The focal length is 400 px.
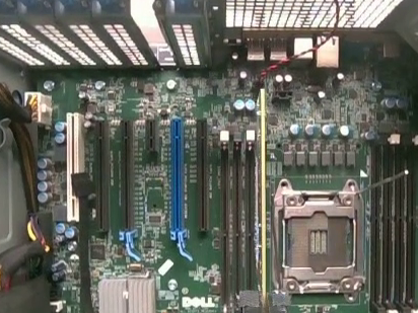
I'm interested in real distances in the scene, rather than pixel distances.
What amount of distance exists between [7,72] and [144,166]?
0.12 metres

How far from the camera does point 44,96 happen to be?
0.32 m

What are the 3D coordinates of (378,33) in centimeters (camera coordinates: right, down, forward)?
(12.9, -9.4, 30.1)

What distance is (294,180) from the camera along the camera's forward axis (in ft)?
1.07

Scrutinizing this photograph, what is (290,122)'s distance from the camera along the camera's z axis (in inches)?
12.98

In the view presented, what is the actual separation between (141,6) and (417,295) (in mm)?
303

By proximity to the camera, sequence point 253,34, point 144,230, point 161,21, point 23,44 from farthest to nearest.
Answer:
point 144,230 > point 253,34 > point 23,44 > point 161,21

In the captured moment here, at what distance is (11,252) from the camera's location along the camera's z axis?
26.9 centimetres

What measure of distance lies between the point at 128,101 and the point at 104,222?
100mm

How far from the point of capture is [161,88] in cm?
33.6

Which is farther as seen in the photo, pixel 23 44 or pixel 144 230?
pixel 144 230

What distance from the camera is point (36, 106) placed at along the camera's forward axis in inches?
12.40

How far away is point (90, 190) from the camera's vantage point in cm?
32.8

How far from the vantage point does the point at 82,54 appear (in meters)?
0.30

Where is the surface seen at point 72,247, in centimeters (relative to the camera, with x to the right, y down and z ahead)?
(-11.1, 7.5, 33.0)

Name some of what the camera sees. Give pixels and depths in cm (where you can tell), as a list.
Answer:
- motherboard (156, 107): 33.6 cm
- empty processor socket (320, 239): 32.0 cm
- ram (265, 198)

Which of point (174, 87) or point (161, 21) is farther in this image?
point (174, 87)

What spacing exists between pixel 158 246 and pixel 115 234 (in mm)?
37
